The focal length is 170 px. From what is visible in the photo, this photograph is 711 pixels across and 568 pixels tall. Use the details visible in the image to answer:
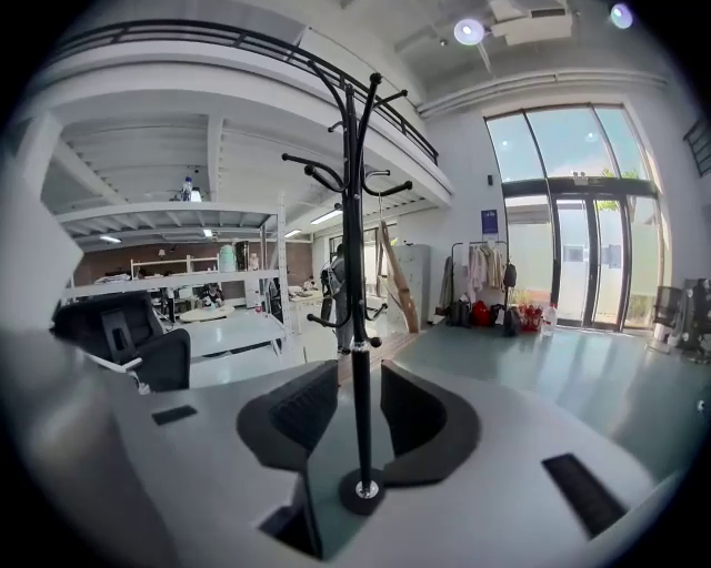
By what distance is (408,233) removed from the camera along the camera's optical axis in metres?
3.902

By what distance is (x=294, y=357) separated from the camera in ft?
3.778

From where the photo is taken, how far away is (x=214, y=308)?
263.1 cm

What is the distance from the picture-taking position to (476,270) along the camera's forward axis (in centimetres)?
263.2

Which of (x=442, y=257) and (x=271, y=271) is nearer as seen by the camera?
(x=271, y=271)

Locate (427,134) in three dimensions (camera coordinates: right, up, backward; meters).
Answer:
(1.632, 3.362, -2.999)

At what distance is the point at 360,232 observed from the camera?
37.9cm

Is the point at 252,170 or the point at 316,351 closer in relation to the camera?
the point at 252,170

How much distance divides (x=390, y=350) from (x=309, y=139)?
9.193 ft

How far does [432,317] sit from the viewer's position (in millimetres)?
3592

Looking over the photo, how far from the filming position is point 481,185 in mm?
2534

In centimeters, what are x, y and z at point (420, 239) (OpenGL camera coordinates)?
(146.6, 93.5, -366.3)

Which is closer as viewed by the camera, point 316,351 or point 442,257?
point 316,351

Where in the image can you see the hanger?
[360,277]

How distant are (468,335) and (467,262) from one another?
53.14 inches

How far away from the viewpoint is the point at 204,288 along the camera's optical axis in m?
3.045

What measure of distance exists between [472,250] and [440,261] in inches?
28.93

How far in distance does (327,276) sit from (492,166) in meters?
3.699
